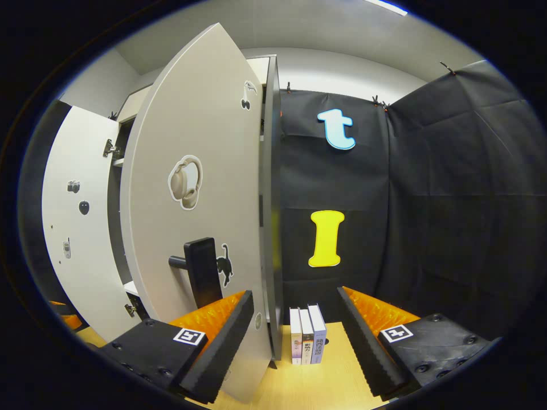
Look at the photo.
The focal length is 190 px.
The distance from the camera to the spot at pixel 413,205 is 65 cm.
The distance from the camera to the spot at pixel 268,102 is 32 cm.
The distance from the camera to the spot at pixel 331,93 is 83 cm.
